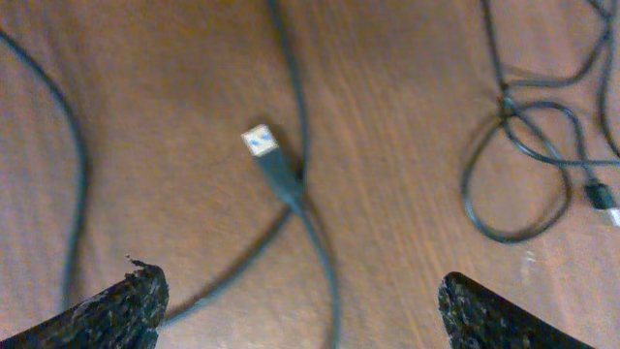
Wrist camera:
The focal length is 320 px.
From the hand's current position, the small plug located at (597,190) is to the right.
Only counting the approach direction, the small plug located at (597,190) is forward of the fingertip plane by 11.4 centimeters.
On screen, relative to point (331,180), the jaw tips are lower.
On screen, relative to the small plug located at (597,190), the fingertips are lower.
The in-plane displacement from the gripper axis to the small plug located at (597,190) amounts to 19.4 centimeters right and 3.0 centimeters down.
